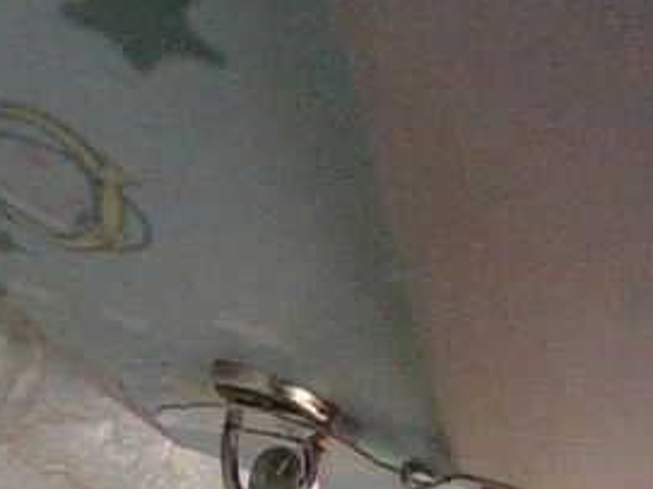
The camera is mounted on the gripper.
Who's farther from the camera here, the spot at pixel <191, 456> or the spot at pixel <22, 463>?
Looks like the spot at pixel <191, 456>.
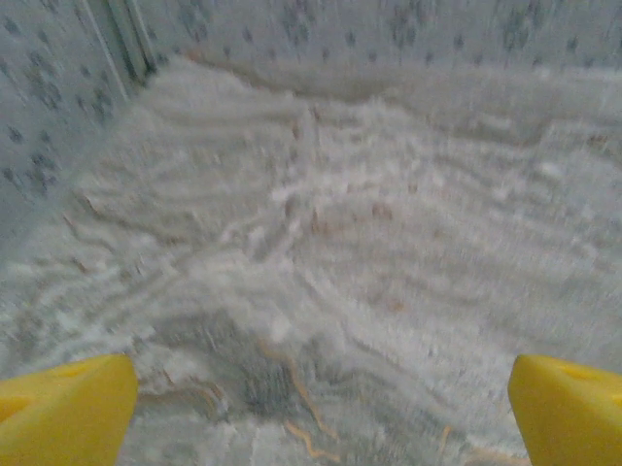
Who's farther from the camera here, the spot at pixel <233, 68> or the spot at pixel <21, 363>?
Looks like the spot at pixel <233, 68>.
